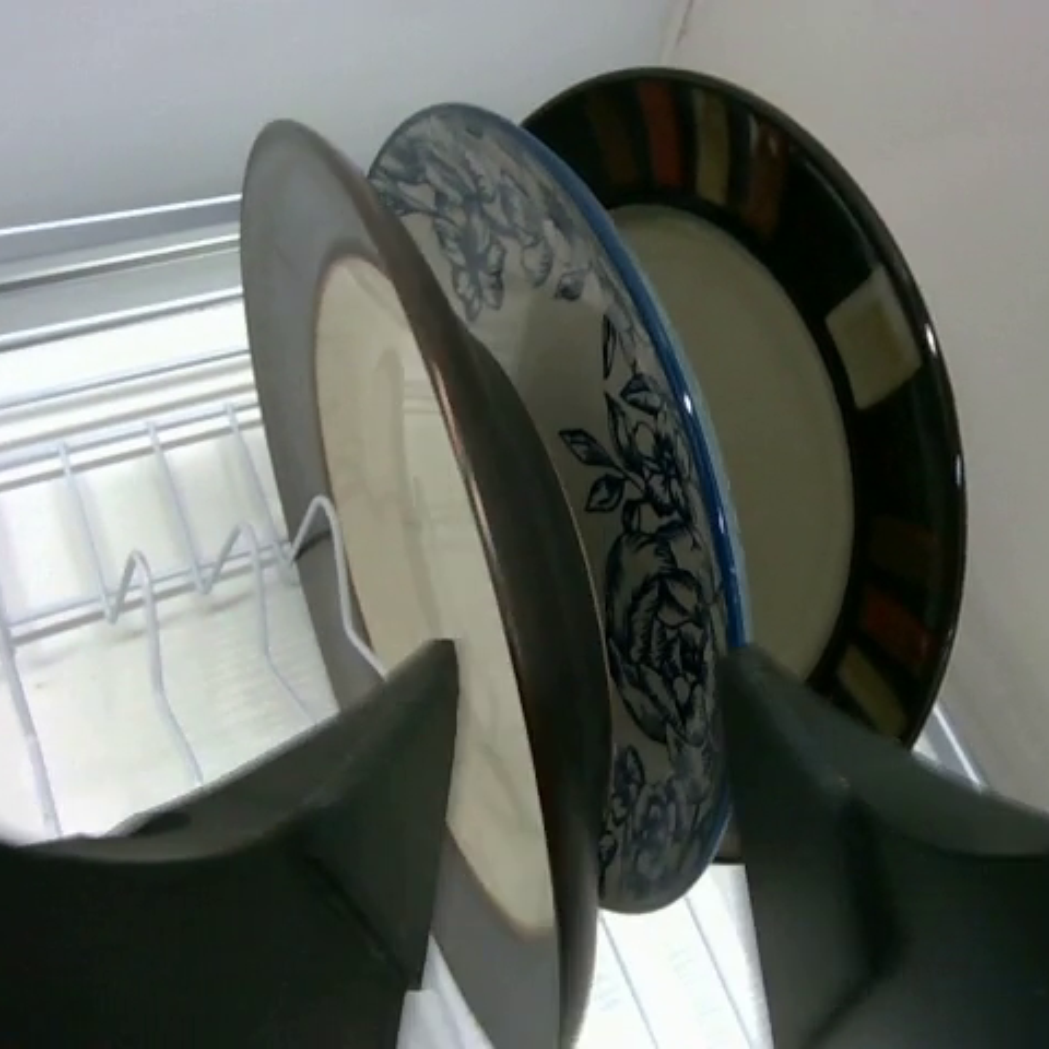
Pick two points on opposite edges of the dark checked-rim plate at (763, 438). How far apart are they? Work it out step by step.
True size ~ 15.7 cm
Edges: (660, 70), (937, 688)
Size in pixels = sqrt((937 - 660)**2 + (688 - 70)**2) = 677 px
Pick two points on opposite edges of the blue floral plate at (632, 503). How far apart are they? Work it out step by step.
True size ~ 16.7 cm
Edges: (476, 108), (716, 855)
Size in pixels = sqrt((716 - 476)**2 + (855 - 108)**2) = 785 px
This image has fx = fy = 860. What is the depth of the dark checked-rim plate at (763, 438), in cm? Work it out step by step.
Distance = focal length * true size / size in pixels = 860 * 15.7 / 677 = 19.9 cm
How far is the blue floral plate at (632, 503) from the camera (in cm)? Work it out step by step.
Distance = focal length * true size / size in pixels = 860 * 16.7 / 785 = 18.3 cm
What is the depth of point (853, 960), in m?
0.07
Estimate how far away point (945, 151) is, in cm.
33.4
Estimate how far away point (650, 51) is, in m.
0.46
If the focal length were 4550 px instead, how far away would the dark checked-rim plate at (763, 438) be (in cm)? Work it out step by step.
Distance = focal length * true size / size in pixels = 4550 * 15.7 / 677 = 105.5 cm
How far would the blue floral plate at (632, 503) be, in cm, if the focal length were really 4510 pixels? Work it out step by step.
Distance = focal length * true size / size in pixels = 4510 * 16.7 / 785 = 95.9 cm
